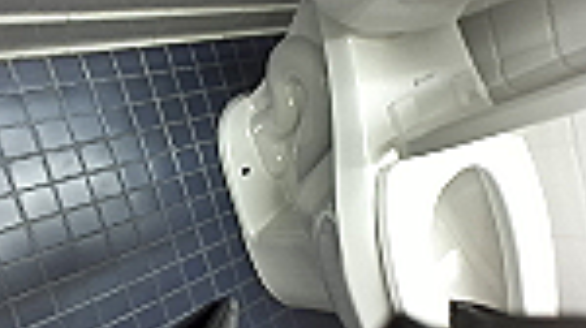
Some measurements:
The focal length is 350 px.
From where this photo was taken, how far away is the spot at <502, 185> in inches?
21.7 in
How far into the scene is the spot at <1, 44>, counting from the camera in inches?
20.1 in
I want to know how far the spot at <353, 232> is from the camera. Measure in inches.
15.6 in
How much is the distance from the spot at <5, 216> to the spot at <1, 44> in inches?
10.4 in
Is the spot at <416, 83> or is the spot at <212, 259> the farther one from the camera?
the spot at <212, 259>
Please tell me the depth of the spot at <5, 216> as seen from the camera. Measure in inches.
20.6 in
